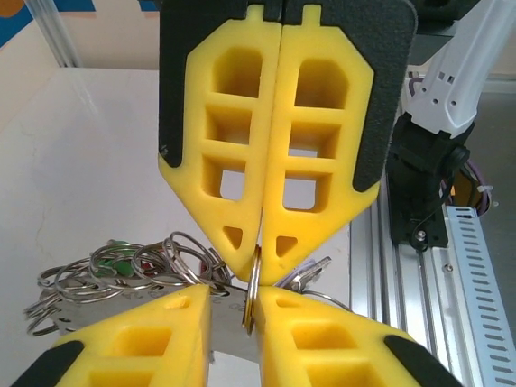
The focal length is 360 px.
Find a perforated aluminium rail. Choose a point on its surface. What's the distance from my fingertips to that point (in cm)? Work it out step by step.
Where the fingertips would meet: at (233, 302), depth ≈ 9.4 cm
Perforated aluminium rail: at (491, 330), depth ≈ 39.9 cm
Forward = object depth − fingertip depth = 39.9 − 9.4 = 30.5 cm
Right of the fingertips ≈ 29.7 cm
Down from the fingertips ≈ 14.8 cm
Distance = √(forward² + right² + down²) = √(30.5² + 29.7² + 14.8²) = 45.1 cm
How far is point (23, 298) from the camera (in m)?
0.48
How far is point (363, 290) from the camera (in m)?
0.45
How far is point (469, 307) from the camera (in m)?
0.42
